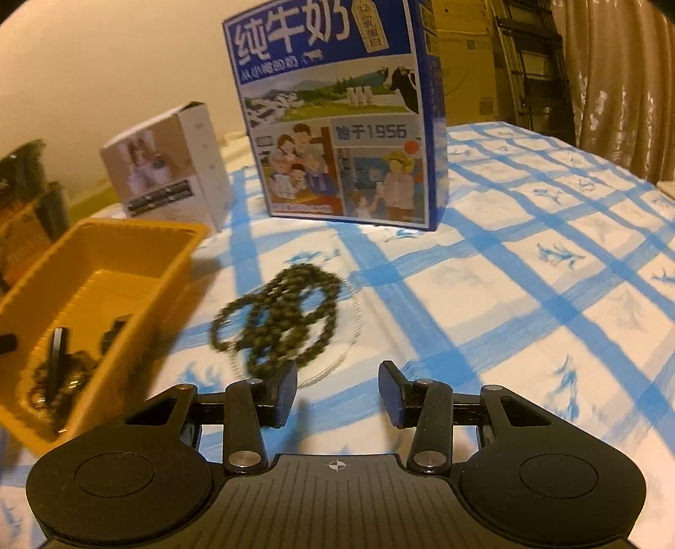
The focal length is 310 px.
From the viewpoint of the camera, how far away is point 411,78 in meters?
0.231

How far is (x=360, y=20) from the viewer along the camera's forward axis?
20.8 centimetres

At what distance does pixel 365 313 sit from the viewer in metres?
0.242

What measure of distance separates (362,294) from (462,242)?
0.122 meters

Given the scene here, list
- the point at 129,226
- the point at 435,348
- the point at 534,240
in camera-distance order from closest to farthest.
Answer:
the point at 435,348 < the point at 534,240 < the point at 129,226

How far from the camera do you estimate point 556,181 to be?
1.271 feet

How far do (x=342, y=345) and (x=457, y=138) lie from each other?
606mm

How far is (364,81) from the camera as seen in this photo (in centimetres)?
25.1

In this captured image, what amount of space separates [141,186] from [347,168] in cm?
27.6

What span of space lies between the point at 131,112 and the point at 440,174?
1.163 meters

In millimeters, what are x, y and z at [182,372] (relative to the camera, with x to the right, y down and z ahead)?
(-123, 64, 225)

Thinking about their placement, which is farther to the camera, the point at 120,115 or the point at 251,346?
the point at 120,115

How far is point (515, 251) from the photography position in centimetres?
26.9

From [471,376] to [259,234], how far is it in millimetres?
297

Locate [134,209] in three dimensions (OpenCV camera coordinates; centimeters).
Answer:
(-28.4, -11.6, 36.9)

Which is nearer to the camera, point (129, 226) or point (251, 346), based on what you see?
point (251, 346)

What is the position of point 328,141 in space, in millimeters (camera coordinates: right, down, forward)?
(-9, -161, 312)

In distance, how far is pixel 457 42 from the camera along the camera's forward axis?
0.566 m

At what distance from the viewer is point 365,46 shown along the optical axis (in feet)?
0.742

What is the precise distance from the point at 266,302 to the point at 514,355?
19.8cm

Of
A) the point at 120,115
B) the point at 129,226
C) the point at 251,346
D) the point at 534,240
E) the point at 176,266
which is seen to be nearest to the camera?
the point at 251,346

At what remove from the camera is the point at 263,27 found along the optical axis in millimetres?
244
